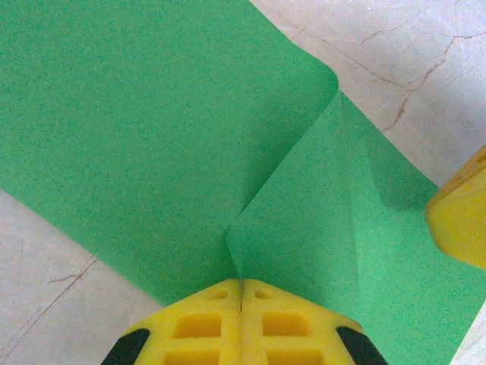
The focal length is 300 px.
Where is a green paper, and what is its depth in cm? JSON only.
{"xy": [150, 114], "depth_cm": 9.2}
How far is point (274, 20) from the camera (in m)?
0.10
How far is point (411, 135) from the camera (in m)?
0.12
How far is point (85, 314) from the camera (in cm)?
8.4
